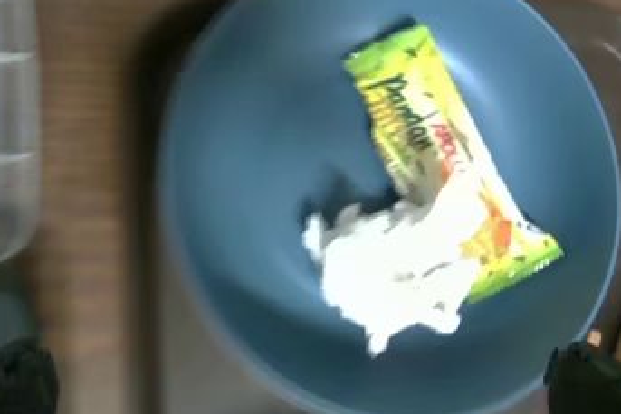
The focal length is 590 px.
Operator: To push the brown tray at 207,407 off the nearer of the photo's left and right edges, which side of it do I poke, left or right?
Robot: Right
Operator: Would a gripper entering from the right border of the photo reach the brown tray at 207,407 sooner than one entering from the left border?
Robot: No
